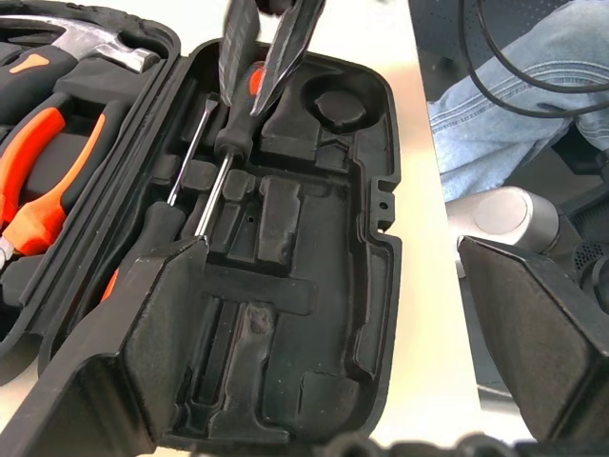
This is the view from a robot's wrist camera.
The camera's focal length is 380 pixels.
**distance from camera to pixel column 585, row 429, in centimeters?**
Estimated at 6.0 cm.

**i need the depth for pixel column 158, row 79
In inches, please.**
Maybe 9.1 in.

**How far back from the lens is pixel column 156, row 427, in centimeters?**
Looks like 6.8 cm.

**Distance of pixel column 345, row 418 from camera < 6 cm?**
No

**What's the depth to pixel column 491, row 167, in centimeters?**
Pixel column 491, row 167 sits about 76.4 cm away.

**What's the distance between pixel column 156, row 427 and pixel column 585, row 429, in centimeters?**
I'd say 7.3 cm.

